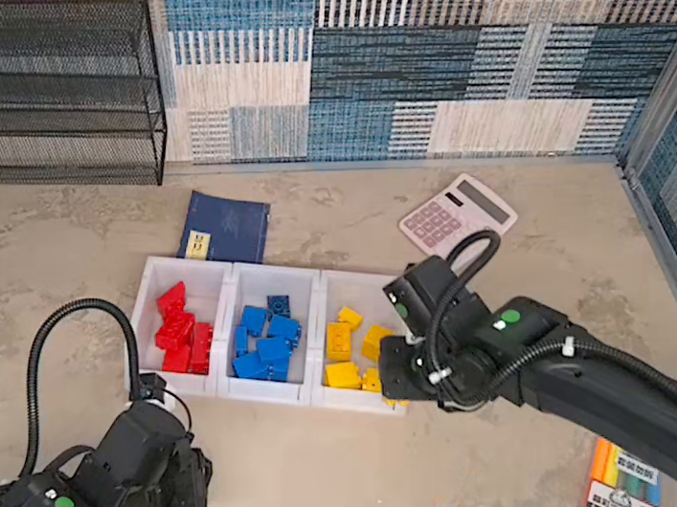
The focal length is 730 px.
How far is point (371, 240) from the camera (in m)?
1.13
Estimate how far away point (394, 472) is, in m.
0.90
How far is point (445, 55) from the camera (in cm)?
111.3
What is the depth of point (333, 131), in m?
1.22
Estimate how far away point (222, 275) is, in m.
0.99
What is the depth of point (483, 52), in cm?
111.3
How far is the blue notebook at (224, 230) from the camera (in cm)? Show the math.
Opposite edges: (183, 222), (266, 237)
True size: about 13.0 cm
Size in the image = sqrt((266 - 183)^2 + (237 - 222)^2) = 84 px
Depth = focal length * true size / size in the image = 730 * 13.0 / 84 = 113.0 cm
